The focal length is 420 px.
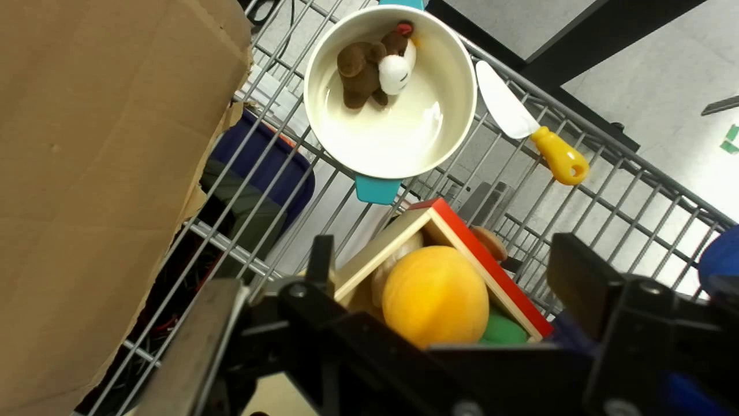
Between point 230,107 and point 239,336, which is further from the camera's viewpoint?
point 230,107

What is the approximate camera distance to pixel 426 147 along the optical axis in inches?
13.59

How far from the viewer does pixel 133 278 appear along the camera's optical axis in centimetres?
33.8

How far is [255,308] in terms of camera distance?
0.388 ft

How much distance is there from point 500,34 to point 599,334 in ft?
3.591

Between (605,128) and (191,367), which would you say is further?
(605,128)

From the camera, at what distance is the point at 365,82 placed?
12.93 inches

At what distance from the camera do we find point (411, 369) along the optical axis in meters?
0.082

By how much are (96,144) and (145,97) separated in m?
0.041

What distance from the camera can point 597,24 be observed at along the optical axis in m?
0.667

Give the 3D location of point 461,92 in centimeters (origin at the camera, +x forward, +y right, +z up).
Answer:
(32.1, 7.0, 8.8)

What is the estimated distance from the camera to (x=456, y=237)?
0.322m

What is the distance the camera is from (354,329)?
0.311ft

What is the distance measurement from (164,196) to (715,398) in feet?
1.095

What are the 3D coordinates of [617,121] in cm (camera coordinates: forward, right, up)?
(109.6, 64.3, 22.2)

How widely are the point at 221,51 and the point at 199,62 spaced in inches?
0.91

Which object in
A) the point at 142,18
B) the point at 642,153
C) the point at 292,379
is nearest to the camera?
the point at 292,379

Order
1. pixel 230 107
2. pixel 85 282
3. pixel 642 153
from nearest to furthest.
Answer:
pixel 85 282
pixel 230 107
pixel 642 153

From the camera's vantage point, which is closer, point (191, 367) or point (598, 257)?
point (191, 367)

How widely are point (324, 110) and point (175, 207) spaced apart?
0.145 meters

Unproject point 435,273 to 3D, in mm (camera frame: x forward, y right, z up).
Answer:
(287, 45, -45)

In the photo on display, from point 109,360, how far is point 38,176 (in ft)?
0.662

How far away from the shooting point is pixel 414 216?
33.6 cm
